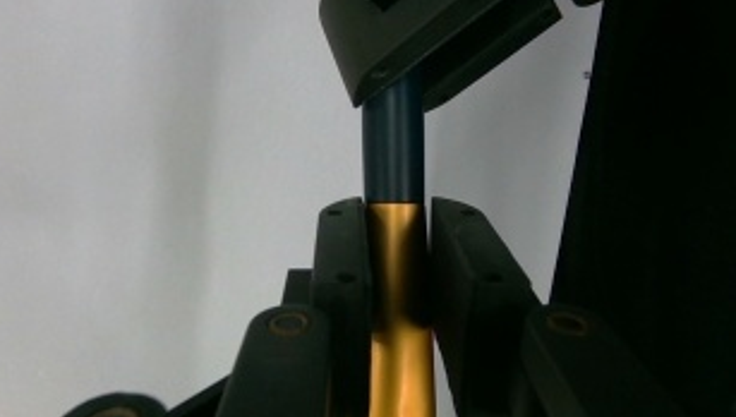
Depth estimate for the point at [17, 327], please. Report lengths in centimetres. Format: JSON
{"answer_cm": 20.8}
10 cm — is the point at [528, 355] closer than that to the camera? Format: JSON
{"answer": true}
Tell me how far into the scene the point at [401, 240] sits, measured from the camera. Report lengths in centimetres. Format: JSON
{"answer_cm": 9.1}
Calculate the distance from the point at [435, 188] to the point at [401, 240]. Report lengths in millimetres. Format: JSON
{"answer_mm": 132}
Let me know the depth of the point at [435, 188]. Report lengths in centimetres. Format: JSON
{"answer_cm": 22.0}
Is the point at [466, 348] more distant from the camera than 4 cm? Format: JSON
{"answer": true}
